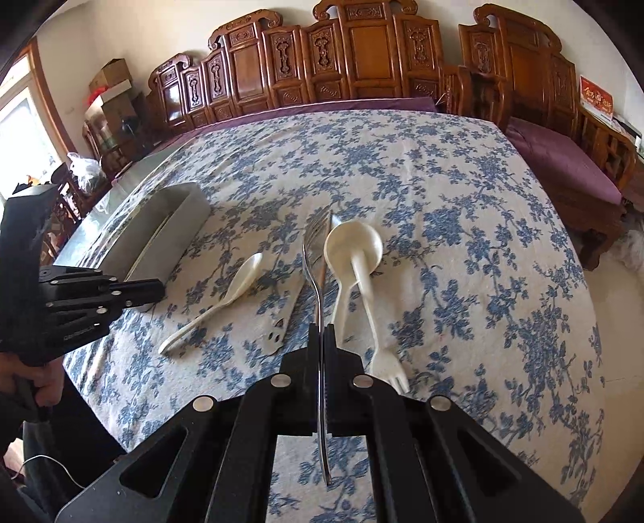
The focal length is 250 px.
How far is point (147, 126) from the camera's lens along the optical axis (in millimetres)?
1394

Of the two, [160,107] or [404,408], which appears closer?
[404,408]

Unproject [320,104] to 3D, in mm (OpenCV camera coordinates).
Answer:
(-2, -824, 1021)

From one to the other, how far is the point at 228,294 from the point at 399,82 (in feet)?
4.045

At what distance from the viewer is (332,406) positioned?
0.223 ft

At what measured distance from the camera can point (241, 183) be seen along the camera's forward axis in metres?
0.399

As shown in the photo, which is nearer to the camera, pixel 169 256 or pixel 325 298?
pixel 325 298

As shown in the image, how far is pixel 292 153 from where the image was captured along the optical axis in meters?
0.438

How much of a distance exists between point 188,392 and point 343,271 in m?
0.190

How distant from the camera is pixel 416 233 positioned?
25.6cm

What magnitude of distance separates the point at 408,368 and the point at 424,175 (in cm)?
27.6

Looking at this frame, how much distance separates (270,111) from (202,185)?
973 mm

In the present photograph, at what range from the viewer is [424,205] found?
283 mm

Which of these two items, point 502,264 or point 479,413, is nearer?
point 479,413

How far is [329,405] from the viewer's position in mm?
67

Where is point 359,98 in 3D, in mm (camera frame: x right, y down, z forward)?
(197, -873, 1016)

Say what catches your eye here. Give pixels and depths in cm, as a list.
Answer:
- metal fork (314, 258): 25.7 cm

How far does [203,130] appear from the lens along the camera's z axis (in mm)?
1236
